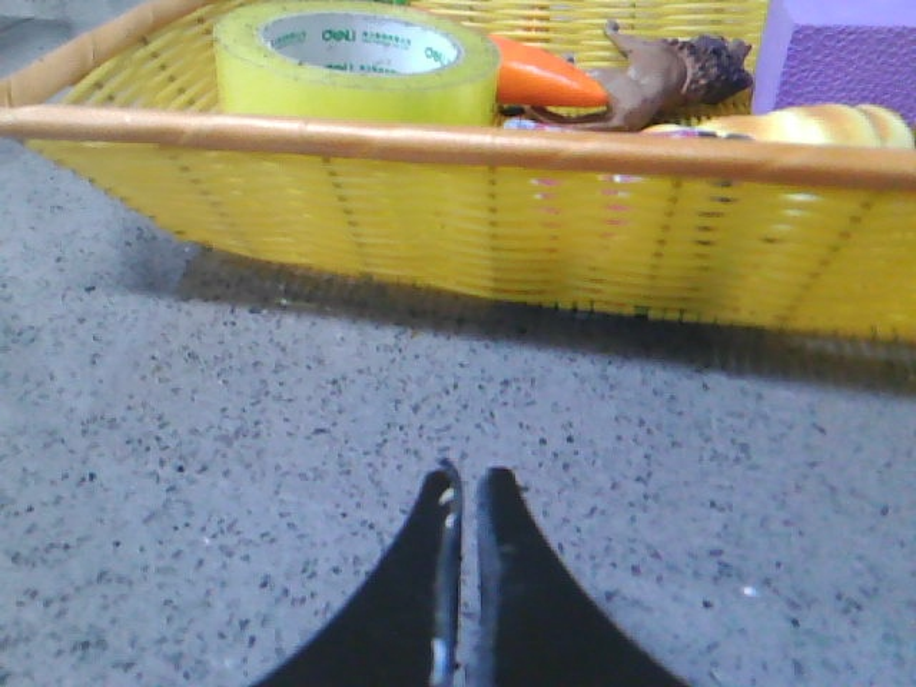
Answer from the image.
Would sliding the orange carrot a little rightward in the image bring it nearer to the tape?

No

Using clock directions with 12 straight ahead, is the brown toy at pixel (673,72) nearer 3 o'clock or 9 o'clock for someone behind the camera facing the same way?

3 o'clock

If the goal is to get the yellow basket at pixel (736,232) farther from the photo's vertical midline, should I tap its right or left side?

Left

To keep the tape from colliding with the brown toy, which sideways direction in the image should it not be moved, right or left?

Right

